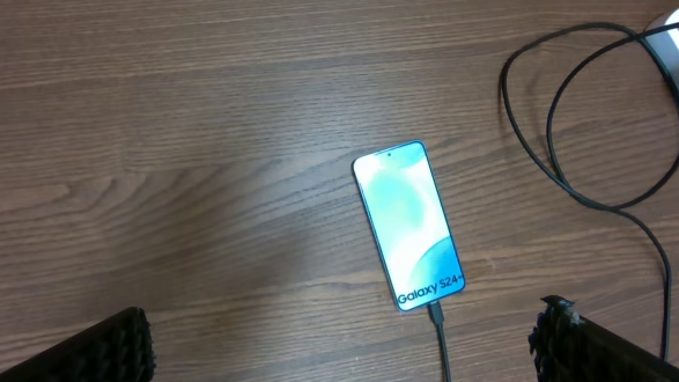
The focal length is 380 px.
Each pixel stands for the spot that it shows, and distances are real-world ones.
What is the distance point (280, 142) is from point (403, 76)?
142mm

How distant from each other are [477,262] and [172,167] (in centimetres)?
31.6

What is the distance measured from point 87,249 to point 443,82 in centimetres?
37.4

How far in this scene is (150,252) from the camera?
33.4 cm

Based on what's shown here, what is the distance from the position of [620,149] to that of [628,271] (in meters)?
0.139

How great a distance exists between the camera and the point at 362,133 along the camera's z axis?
0.374m

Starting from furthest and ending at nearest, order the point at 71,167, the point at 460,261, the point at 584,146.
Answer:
1. the point at 584,146
2. the point at 460,261
3. the point at 71,167

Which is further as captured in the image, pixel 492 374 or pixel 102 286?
pixel 492 374

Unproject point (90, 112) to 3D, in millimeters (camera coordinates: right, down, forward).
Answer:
(-221, -69, 327)

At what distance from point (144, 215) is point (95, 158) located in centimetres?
6.6

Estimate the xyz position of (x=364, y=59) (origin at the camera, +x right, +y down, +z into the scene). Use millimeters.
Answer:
(25, -131, 376)

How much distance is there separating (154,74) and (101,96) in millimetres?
50

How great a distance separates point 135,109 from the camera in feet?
1.098

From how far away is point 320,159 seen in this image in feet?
1.199

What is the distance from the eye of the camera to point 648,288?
0.434 meters

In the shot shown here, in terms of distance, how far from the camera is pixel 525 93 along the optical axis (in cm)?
41.0

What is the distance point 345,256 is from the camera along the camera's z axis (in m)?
0.368

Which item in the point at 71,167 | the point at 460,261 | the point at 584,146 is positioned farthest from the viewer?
the point at 584,146

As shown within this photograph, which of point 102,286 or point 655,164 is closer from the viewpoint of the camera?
point 102,286

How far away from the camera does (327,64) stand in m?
0.369

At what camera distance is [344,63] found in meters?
0.372

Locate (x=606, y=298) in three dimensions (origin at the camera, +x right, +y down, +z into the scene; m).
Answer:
(0.300, 0.120, 0.423)

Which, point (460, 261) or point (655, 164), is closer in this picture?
point (460, 261)
